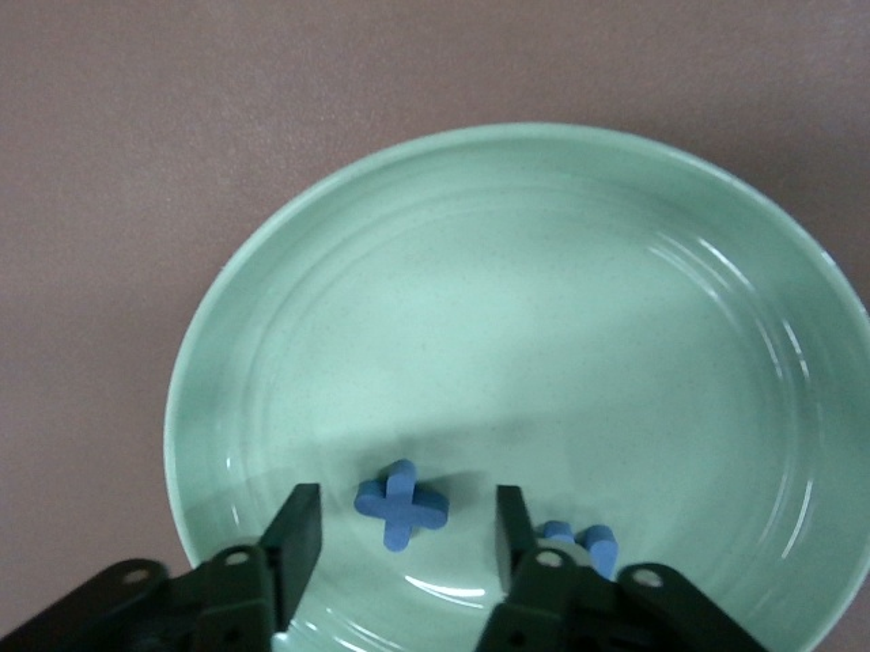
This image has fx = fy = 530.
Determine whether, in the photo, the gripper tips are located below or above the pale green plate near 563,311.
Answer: below
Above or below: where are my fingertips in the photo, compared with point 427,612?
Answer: above
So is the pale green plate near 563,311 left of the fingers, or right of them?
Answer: right
